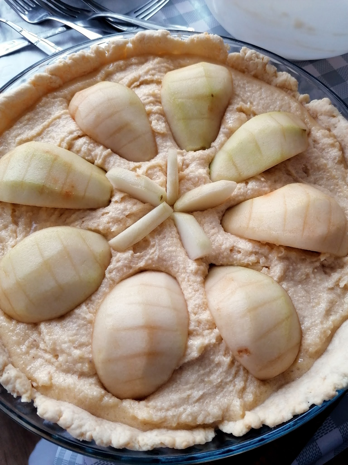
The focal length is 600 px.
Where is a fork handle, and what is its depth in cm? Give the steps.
Pixel: (138, 22)
Edge pixels: (90, 14), (193, 30)
Apparent span = √((193 - 90)² + (30 - 14)²) = 104 px
True span ≈ 9.1 cm
Distance = focal length × true span / apparent span = 600 × 9.1 / 104 = 52.5 cm
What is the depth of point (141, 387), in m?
0.354
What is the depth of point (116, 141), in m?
0.409
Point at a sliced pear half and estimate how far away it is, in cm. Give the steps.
Pixel: (196, 102)
Edge pixels: (187, 150), (204, 62)
Apparent span = √((204 - 187)² + (150 - 62)²) = 90 px
True span ≈ 6.3 cm
Distance = focal length × true span / apparent span = 600 × 6.3 / 90 = 42.0 cm
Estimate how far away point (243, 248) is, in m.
0.389
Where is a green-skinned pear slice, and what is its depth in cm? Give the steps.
Pixel: (140, 334)
Edge pixels: (119, 398), (159, 272)
Apparent span = √((159 - 119)² + (398 - 272)²) = 132 px
True span ≈ 7.9 cm
Distance = focal length × true span / apparent span = 600 × 7.9 / 132 = 35.9 cm
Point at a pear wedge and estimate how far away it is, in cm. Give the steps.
Pixel: (259, 146)
Edge pixels: (210, 173), (303, 122)
Apparent span = √((303 - 210)² + (173 - 122)²) = 106 px
True span ≈ 7.2 cm
Distance = focal length × true span / apparent span = 600 × 7.2 / 106 = 40.8 cm
